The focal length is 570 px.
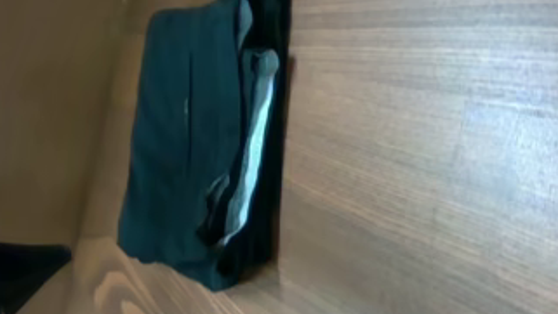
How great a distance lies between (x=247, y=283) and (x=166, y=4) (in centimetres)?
40.1

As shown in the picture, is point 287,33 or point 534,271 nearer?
point 534,271

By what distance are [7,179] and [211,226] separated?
46.2cm

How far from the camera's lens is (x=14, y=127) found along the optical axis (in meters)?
0.82

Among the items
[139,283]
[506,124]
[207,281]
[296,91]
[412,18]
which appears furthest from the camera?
[139,283]

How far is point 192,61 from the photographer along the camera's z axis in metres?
0.57

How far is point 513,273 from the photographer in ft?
0.98

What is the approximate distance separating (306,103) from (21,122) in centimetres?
52.8

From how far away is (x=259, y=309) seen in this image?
475 millimetres

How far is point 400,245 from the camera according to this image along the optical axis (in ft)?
1.20

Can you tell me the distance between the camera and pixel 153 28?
0.65 m

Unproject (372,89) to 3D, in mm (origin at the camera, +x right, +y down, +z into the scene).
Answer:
(69, -49, 408)

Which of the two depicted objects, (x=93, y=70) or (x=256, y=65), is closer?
(x=256, y=65)

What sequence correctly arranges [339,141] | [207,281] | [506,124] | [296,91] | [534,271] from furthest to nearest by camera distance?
[207,281] > [296,91] > [339,141] > [506,124] > [534,271]

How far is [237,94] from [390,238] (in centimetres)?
20.3

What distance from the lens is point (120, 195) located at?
0.76m

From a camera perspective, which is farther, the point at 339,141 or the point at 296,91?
the point at 296,91

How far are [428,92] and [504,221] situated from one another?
10.1 cm

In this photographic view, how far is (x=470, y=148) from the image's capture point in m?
0.33

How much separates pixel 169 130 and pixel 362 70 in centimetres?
25.2

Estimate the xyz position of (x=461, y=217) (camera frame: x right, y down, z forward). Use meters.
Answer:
(0.110, 0.036, 0.330)

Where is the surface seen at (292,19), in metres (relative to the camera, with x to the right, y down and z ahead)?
(0.013, -0.120, 0.500)

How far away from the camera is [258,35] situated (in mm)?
497
